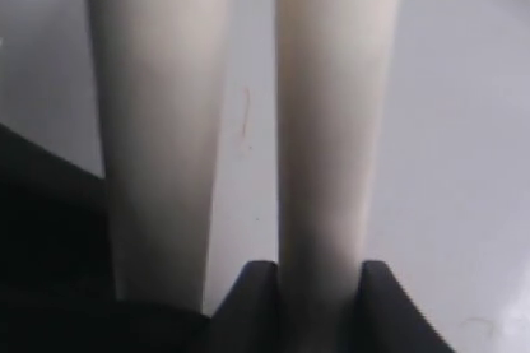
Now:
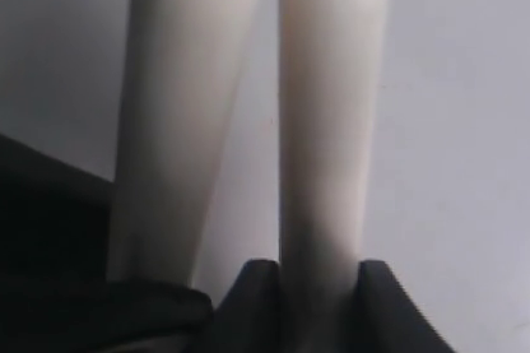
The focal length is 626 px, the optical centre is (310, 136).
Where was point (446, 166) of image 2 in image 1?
[391, 185]
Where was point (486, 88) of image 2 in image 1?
[423, 116]
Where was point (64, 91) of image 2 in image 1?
[48, 121]
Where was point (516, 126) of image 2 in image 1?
[451, 149]
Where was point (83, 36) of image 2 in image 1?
[66, 73]
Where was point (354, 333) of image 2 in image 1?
on the gripper
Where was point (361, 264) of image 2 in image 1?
on the gripper
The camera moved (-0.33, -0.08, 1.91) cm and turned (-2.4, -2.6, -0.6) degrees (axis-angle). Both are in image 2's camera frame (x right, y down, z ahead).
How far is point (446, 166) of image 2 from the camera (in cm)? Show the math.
Same point in image 1: (391, 185)
Lens distortion: small
Corrected for the turn = (391, 185) rotated by (2.4, 2.6, 0.6) degrees = (419, 160)
Disparity in x = 419 - 446 = -27 px
Pixels from centre = 419 - 310 = 109 px
Depth = (focal length * move right - pixels from centre * move ahead) / disparity = (626 * (-0.33) - 109 * 1.91) / (-27) = (-206.58 - 208.19) / (-27) = -414.77 / (-27) = 15.4 cm
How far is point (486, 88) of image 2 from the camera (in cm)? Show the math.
Same point in image 1: (423, 116)
Lens distortion: small
Corrected for the turn = (423, 116) rotated by (2.4, 2.6, 0.6) degrees = (453, 91)
Disparity in x = 453 - 486 = -33 px
Pixels from centre = 453 - 310 = 143 px
Depth = (focal length * move right - pixels from centre * move ahead) / disparity = (626 * (-0.33) - 143 * 1.91) / (-33) = (-206.58 - 273.13) / (-33) = -479.71 / (-33) = 14.5 cm
